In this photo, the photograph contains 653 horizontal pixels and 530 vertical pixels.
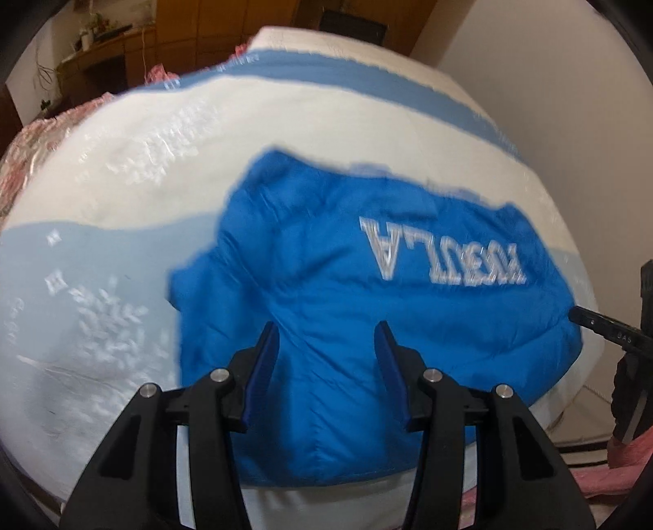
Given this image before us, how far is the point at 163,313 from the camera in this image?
0.167m

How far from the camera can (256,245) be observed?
6.47 inches

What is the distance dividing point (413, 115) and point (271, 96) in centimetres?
29.9

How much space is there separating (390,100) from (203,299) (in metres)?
0.544

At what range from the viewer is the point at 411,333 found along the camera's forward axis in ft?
0.536

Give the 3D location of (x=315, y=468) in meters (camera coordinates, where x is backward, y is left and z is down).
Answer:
(-0.107, 0.008, 0.112)

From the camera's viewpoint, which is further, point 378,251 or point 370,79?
point 370,79

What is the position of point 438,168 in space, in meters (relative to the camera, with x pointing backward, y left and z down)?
(-0.355, -0.177, -0.162)

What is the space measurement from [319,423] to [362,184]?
197 millimetres

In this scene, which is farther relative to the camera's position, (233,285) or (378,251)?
(378,251)

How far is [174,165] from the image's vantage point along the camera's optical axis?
23.0cm

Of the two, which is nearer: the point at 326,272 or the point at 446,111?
the point at 326,272

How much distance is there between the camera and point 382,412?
0.434ft

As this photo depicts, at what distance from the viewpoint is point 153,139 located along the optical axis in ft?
0.794

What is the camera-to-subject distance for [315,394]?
0.133m

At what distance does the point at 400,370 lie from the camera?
83 millimetres

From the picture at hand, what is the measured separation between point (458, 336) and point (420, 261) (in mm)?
68

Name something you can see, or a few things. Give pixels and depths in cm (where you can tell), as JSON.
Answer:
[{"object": "blue padded jacket", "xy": [359, 318], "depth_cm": 16.2}, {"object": "black stand", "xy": [612, 334]}, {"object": "bed", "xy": [122, 195], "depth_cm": 19.6}, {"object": "silver lettering", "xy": [436, 266], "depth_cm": 19.6}]
